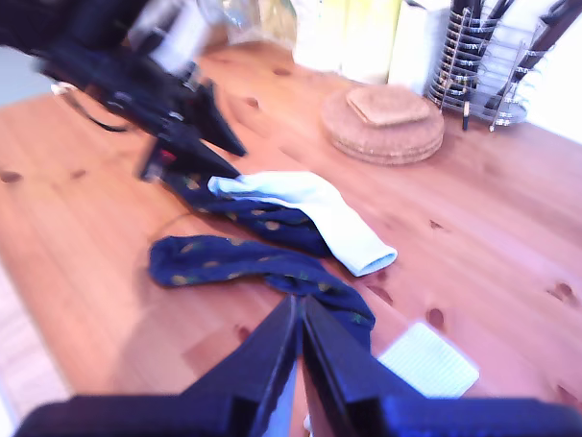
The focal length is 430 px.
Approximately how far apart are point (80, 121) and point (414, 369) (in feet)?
1.951

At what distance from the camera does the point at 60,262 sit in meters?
0.463

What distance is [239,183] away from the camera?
500 mm

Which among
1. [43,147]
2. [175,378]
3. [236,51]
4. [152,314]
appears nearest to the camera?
[175,378]

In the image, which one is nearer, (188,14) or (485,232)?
(188,14)

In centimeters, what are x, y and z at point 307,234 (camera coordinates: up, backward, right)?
(-1.8, -46.9, 1.8)

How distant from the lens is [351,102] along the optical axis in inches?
25.85

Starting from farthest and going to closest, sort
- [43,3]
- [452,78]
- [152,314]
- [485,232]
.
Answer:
[452,78]
[485,232]
[152,314]
[43,3]

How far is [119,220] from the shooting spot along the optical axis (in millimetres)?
513

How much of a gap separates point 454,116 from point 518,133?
0.099 metres

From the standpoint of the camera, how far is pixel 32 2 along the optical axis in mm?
317

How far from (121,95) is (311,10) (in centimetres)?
50.6

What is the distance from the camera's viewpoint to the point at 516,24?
639 mm

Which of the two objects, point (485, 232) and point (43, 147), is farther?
point (43, 147)

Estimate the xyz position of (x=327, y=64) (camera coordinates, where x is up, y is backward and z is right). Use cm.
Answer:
(29.3, -82.9, 6.9)

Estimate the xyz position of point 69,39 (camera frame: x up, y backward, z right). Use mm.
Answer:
(140, -341, -173)

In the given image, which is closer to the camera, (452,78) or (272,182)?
(272,182)

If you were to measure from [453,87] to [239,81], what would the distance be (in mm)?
369

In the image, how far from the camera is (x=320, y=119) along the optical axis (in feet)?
2.295

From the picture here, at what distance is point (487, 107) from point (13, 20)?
2.077 ft

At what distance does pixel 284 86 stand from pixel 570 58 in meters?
0.442

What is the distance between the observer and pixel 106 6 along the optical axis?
1.088 ft

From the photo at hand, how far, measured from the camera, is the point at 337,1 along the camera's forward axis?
745mm
